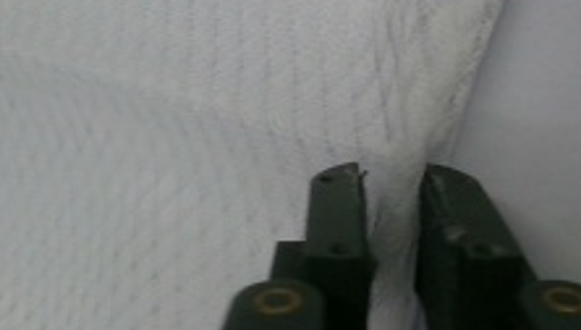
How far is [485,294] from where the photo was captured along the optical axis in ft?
0.228

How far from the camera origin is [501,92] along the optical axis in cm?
10.2

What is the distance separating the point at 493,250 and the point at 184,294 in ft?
0.280

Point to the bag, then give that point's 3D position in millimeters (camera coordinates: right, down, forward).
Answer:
(129,77), at (-41, -23, 155)

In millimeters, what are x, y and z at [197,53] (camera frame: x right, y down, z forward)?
(-22, -27, 143)

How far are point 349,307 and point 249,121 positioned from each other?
6.7cm

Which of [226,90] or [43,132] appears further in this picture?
[43,132]

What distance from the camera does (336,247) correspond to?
7.6 centimetres

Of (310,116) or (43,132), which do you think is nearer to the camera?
(310,116)

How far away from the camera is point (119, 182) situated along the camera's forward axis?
154 millimetres

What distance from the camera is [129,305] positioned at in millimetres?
148

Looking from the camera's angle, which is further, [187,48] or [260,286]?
[187,48]

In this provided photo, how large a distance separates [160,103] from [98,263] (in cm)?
4.6

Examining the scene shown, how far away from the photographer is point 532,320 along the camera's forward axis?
6.3cm

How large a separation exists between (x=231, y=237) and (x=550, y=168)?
0.069m

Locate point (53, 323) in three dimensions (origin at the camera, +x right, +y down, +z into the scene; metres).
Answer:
(-0.065, 0.044, 0.163)

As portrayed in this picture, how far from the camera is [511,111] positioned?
10.0cm

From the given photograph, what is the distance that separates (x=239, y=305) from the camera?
7.0 cm
